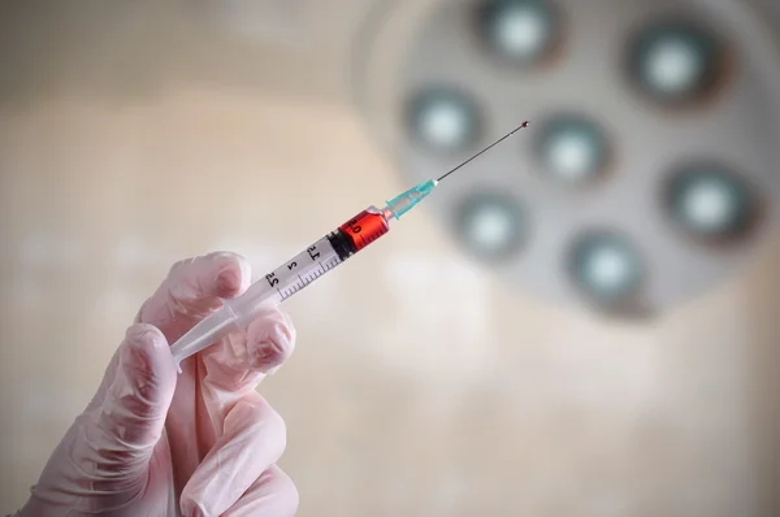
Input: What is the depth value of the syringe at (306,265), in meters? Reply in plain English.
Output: The camera is separated from the syringe at (306,265) by 0.342 m.
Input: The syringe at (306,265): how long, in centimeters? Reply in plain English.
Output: The overall length of the syringe at (306,265) works out to 13.7 cm.
